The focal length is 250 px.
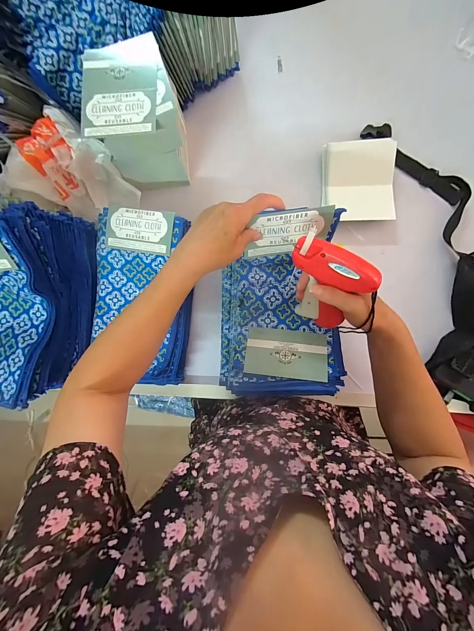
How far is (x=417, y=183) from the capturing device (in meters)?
0.502

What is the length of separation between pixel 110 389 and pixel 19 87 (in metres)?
0.563

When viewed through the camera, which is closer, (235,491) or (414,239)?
(235,491)

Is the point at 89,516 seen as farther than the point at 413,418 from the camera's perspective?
No

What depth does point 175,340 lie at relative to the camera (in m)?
0.470

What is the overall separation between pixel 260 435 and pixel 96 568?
0.561ft

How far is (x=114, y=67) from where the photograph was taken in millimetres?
390

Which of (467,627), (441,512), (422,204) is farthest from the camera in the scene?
(422,204)

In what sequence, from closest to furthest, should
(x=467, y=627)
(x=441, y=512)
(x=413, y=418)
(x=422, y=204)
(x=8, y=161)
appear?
(x=467, y=627) < (x=441, y=512) < (x=413, y=418) < (x=8, y=161) < (x=422, y=204)

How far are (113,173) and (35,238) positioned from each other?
192 mm

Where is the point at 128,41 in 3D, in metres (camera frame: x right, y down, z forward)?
(-0.169, -0.429, 0.397)

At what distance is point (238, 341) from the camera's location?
399 mm

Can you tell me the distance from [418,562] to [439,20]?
894 millimetres

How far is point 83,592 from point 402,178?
713mm

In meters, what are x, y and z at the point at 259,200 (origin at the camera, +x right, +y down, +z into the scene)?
(0.026, -0.137, 0.303)

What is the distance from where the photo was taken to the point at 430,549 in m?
0.184

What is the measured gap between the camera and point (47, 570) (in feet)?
0.557

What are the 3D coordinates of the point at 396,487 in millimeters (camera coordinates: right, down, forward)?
(143, 154, 228)

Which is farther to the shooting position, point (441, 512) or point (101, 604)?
point (441, 512)

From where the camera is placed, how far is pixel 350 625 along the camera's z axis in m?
0.148

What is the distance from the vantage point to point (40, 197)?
0.462 m

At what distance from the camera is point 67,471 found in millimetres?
221

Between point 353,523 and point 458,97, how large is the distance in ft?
2.500
